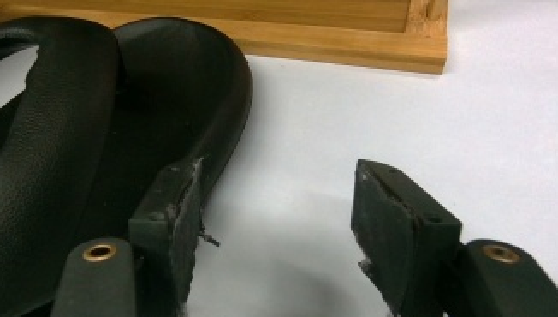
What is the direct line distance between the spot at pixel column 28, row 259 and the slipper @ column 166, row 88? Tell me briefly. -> Just about 0.103 m.
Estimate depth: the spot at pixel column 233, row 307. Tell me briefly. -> Roughly 0.116 m from the viewpoint.
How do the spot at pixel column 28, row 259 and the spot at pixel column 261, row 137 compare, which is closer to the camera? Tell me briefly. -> Closer: the spot at pixel column 28, row 259
